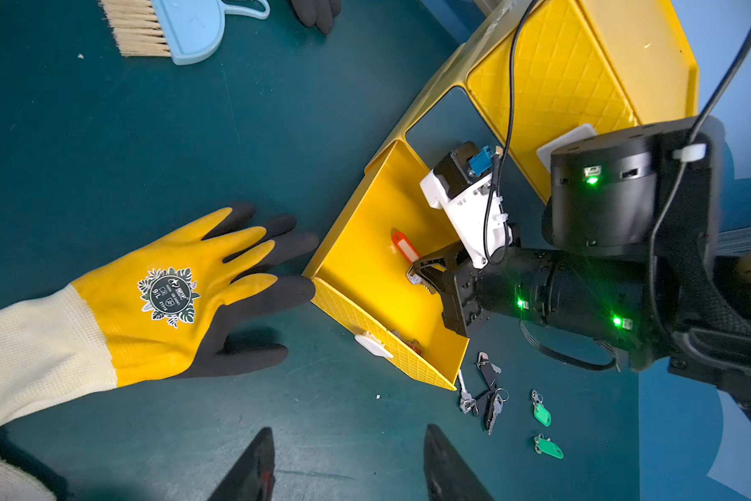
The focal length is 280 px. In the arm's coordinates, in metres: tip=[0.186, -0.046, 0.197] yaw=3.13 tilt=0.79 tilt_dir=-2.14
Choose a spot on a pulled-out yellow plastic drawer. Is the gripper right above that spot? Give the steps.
Pulled-out yellow plastic drawer: pixel (344, 258)
Spot straight below the gripper: (257, 361)
Error right in the picture ≈ 0.090 m
Error up in the picture ≈ 0.094 m
Picture right, in the arm's axes = (cos(yaw), sin(yaw)) = (cos(3.13), sin(3.13)) = (-1.000, 0.012)
Picture up, in the arm's axes = (-sin(yaw), cos(yaw)) = (-0.012, -1.000)
Move = error right × picture right + error up × picture up = 0.090 × (-1.000, 0.012) + 0.094 × (-0.012, -1.000) = (-0.091, -0.093) m
New position = tip + move = (0.186, -0.046) + (-0.091, -0.093) = (0.095, -0.139) m
Distance to move = √((-0.091)² + (-0.093)²) = 0.130 m
Lined up (within 0.02 m)? 0.130 ≥ 0.02, so no
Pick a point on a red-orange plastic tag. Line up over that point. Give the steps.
Red-orange plastic tag: pixel (403, 249)
Spot straight below the gripper: (257, 361)
Error right in the picture ≈ 0.162 m
Error up in the picture ≈ 0.108 m
Picture right, in the arm's axes = (cos(yaw), sin(yaw)) = (cos(3.13), sin(3.13)) = (-1.000, 0.012)
Picture up, in the arm's axes = (-sin(yaw), cos(yaw)) = (-0.012, -1.000)
Move = error right × picture right + error up × picture up = 0.162 × (-1.000, 0.012) + 0.108 × (-0.012, -1.000) = (-0.163, -0.106) m
New position = tip + move = (0.186, -0.046) + (-0.163, -0.106) = (0.023, -0.152) m
Distance to move = √((-0.163)² + (-0.106)²) = 0.194 m
Lined up to begin with (within 0.02 m)? 0.194 ≥ 0.02, so no
